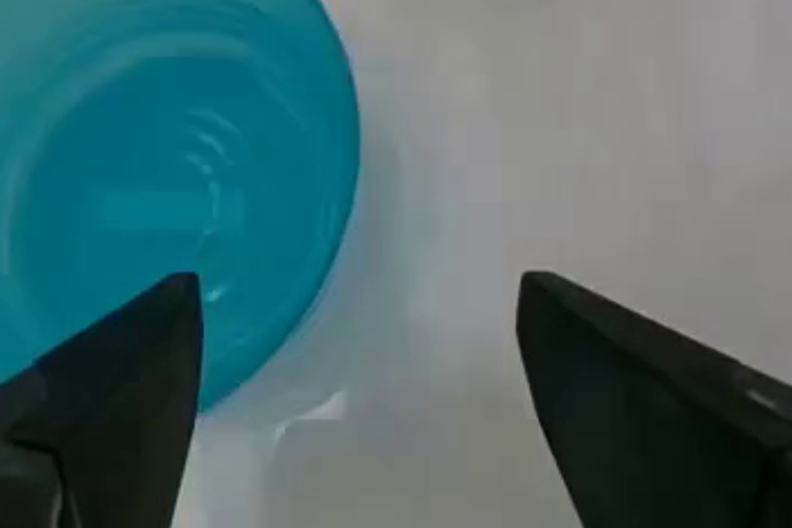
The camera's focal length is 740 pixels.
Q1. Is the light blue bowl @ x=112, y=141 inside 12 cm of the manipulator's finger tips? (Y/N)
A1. Y

